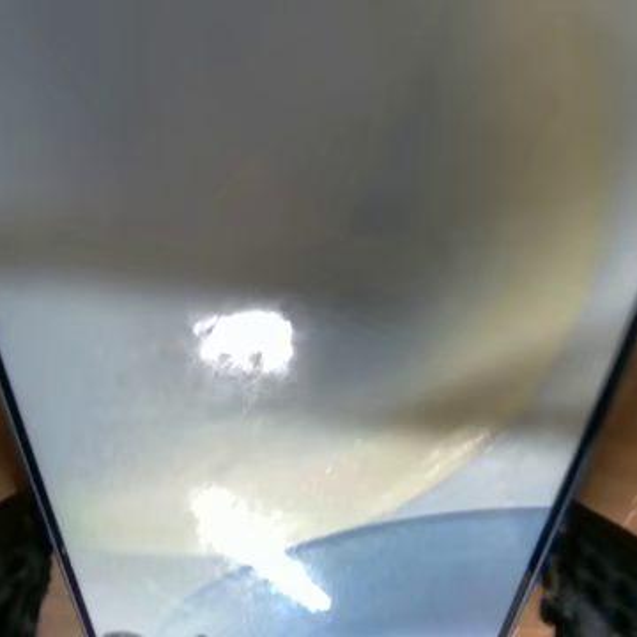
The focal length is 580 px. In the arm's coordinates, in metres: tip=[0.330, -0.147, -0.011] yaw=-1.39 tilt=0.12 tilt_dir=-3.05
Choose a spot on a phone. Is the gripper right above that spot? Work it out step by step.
Phone: at (310, 211)
Spot straight below the gripper: (293, 522)
Error right in the image ~ 0.001 m
Error up in the image ~ 0.057 m
Image right, in the arm's axes = (cos(yaw), sin(yaw)) = (cos(-1.39), sin(-1.39)) = (0.180, -0.984)
Image up, in the arm's axes = (-sin(yaw), cos(yaw)) = (0.984, 0.180)
Move = error right * image right + error up * image up = 0.001 * (0.180, -0.984) + 0.057 * (0.984, 0.180) = (0.056, 0.009) m
New position = tip + move = (0.330, -0.147) + (0.056, 0.009) = (0.386, -0.138) m
Distance to move = sqrt(0.056**2 + 0.009**2) = 0.057 m
Lined up (within 0.02 m)? 0.057 >= 0.02, so no
